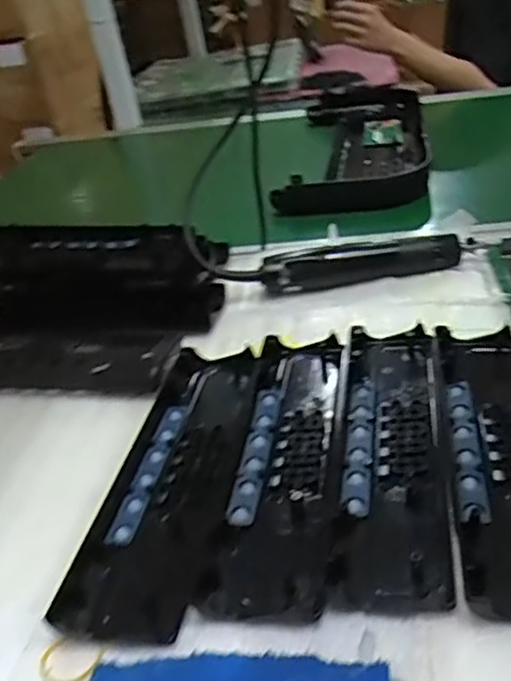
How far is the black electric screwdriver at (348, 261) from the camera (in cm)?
62.6
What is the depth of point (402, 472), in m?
0.42
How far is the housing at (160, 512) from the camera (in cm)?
42.9
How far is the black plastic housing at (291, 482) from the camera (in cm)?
43.0
